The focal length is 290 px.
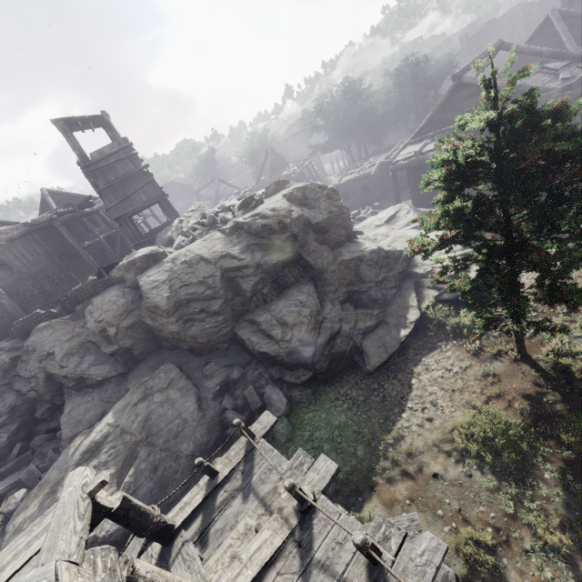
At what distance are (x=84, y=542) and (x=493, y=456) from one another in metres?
8.44

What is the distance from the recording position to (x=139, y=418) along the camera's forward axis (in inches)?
404

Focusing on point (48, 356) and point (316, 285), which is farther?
point (48, 356)

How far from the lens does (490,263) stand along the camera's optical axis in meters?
7.20

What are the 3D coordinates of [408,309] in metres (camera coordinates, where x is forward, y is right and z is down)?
(11.91, 4.82, 0.76)

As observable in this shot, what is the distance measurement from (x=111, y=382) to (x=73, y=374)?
1907 millimetres

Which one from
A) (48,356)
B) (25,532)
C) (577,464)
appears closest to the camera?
(25,532)

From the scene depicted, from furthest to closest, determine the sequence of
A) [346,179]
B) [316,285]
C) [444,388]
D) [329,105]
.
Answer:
[329,105] > [346,179] > [316,285] > [444,388]

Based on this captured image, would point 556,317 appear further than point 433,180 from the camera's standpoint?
Yes

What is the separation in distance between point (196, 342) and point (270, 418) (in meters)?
5.94

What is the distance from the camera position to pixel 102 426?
9.91 meters

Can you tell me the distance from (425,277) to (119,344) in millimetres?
13941

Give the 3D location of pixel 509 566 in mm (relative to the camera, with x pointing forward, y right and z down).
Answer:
(5598, 4207, 5309)

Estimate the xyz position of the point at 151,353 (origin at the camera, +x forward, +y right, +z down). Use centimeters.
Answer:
(1355, -650, 290)

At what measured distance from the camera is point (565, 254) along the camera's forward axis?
24.3ft

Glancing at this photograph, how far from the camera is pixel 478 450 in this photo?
7449 millimetres

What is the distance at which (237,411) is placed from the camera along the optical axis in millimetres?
11227

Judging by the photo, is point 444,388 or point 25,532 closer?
point 25,532

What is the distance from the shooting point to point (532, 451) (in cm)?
699

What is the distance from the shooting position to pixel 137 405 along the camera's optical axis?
10656mm

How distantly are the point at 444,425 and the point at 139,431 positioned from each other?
981 centimetres

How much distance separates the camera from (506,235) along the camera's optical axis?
6.90 metres

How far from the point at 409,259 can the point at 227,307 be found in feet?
28.9
